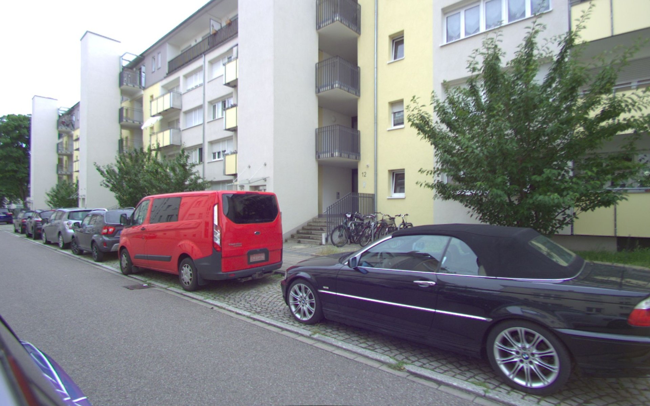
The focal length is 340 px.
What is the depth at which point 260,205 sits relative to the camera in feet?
25.3

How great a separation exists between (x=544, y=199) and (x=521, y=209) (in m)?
0.93

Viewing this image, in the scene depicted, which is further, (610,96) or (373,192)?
(373,192)

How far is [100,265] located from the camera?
978 cm

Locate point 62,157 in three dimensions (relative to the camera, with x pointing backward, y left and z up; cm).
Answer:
(-4800, 3656, 617)

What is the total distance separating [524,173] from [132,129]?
33383 mm

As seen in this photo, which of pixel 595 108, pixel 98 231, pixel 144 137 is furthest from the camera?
pixel 144 137

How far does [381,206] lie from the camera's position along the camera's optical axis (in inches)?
561

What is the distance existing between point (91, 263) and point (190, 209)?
233 inches

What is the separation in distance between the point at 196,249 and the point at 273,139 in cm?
725

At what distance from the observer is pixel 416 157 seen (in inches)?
521

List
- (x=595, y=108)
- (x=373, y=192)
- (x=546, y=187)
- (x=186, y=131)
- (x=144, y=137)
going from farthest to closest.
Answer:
1. (x=144, y=137)
2. (x=186, y=131)
3. (x=373, y=192)
4. (x=546, y=187)
5. (x=595, y=108)

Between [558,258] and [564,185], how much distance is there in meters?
4.72

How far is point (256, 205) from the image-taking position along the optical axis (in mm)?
8011

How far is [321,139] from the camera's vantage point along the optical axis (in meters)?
16.5

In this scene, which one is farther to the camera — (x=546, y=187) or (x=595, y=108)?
(x=546, y=187)

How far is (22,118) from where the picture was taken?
52.9 metres

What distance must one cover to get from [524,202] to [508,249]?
20.0 ft

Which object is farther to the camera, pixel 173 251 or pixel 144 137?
pixel 144 137

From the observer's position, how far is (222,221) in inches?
244

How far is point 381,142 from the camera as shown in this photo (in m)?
14.3

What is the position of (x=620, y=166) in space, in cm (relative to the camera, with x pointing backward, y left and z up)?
(-716, -637, 72)

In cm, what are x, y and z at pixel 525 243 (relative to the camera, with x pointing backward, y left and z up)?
(-318, -193, -38)
